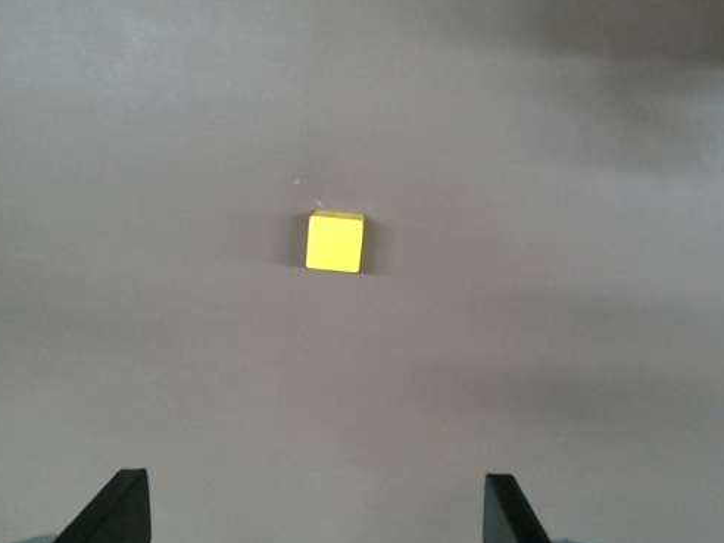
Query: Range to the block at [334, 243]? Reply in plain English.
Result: 52.5 cm or so.
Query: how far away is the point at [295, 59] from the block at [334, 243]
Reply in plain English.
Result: About 17.8 cm.
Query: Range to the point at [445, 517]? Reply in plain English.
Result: Its depth is about 64.3 cm.
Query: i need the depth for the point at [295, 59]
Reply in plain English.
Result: The point at [295, 59] sits about 53.7 cm away.
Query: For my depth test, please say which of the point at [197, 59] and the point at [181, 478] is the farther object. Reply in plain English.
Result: The point at [181, 478] is farther.
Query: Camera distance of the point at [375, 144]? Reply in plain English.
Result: 55.3 cm from the camera.
